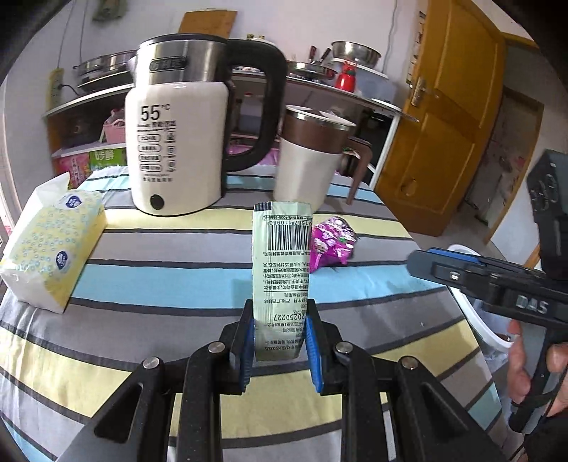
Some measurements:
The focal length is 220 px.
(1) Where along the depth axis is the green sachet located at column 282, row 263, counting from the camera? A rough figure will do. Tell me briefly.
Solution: About 105 millimeters.
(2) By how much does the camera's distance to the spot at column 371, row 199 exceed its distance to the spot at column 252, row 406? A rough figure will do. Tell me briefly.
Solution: Roughly 273 millimeters.
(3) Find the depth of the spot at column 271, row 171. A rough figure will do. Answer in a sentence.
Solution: It's roughly 394 millimeters from the lens.
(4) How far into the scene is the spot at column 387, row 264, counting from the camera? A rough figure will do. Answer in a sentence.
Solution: I'd say 253 millimeters.
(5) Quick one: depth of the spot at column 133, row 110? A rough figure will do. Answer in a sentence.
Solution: That's 158 millimeters.
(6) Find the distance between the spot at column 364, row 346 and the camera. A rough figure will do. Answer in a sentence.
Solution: I'd say 164 millimeters.
